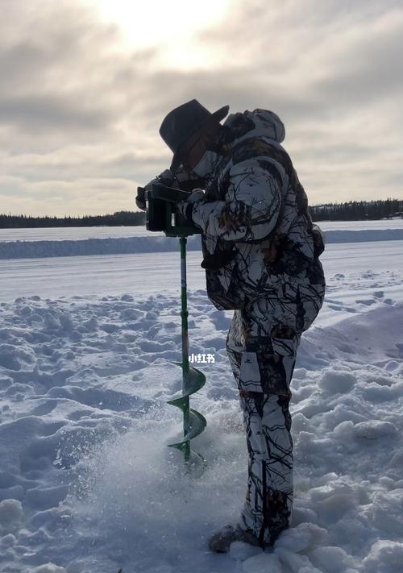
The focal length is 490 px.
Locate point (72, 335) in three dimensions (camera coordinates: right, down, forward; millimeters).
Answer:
(-1585, 606, 6020)

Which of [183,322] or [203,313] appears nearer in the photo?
[183,322]

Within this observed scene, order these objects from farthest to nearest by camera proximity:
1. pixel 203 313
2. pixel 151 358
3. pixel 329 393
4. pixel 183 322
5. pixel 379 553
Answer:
pixel 203 313 → pixel 151 358 → pixel 329 393 → pixel 183 322 → pixel 379 553

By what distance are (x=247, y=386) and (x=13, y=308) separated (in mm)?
5793

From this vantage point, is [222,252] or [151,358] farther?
[151,358]

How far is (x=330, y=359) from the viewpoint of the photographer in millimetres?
5301

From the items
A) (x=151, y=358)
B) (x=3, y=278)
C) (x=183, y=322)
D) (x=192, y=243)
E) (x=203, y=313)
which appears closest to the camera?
(x=183, y=322)

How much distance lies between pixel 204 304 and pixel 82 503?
17.6ft

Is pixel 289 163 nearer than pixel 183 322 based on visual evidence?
Yes

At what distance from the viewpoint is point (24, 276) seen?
12438 millimetres

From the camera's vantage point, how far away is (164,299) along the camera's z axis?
8.16 meters

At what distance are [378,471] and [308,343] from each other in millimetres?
2741

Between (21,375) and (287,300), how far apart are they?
11.0 feet

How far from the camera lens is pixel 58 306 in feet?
23.9

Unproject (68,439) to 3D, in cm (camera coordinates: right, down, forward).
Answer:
(-92, 105, 336)

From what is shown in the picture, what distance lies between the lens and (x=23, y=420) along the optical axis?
3553 millimetres

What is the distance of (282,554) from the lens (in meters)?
2.16

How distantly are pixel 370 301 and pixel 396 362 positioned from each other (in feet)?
9.39

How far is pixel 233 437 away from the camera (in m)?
3.38

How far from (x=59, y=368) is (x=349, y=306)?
4491 mm

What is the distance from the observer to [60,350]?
17.8 ft

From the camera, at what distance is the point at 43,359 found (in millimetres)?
5219

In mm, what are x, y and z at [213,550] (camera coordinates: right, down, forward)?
(54, 1224, 2260)
